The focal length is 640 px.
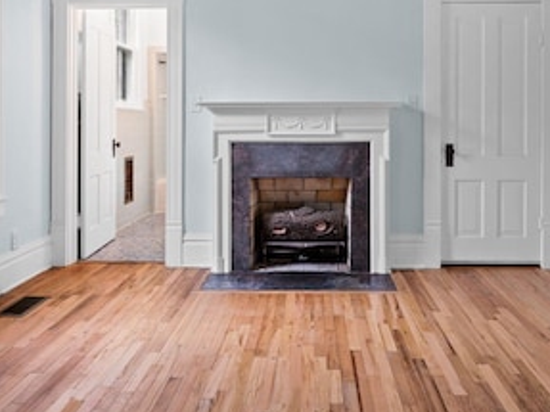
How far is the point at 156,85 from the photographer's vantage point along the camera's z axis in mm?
7858

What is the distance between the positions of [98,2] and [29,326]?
8.15 ft

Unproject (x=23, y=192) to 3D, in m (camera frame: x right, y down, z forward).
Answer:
(-1.72, -0.11, 4.50)

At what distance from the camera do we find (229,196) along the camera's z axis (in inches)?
185

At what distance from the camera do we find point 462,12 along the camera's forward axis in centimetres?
465

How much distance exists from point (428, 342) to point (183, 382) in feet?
4.11

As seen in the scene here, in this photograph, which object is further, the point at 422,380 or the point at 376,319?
the point at 376,319

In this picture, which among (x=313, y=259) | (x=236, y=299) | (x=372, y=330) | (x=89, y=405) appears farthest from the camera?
(x=313, y=259)

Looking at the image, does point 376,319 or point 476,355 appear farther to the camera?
point 376,319

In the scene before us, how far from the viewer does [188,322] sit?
145 inches

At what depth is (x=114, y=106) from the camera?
563 cm

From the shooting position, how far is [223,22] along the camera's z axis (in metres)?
4.74

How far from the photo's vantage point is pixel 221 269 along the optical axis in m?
4.75

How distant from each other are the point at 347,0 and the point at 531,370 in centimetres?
294

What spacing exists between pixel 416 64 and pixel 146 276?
2.52 meters

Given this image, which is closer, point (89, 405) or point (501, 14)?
point (89, 405)

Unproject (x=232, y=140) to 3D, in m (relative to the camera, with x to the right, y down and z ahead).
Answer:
(-0.30, -0.49, 4.67)

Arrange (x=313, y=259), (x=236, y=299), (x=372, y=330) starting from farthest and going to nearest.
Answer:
(x=313, y=259), (x=236, y=299), (x=372, y=330)

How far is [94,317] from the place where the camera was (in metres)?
3.77

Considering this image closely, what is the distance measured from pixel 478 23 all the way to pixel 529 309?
215 centimetres

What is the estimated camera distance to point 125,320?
3.70 metres

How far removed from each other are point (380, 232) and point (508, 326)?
137 centimetres

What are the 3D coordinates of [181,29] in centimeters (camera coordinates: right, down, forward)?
(-71, -134, 475)
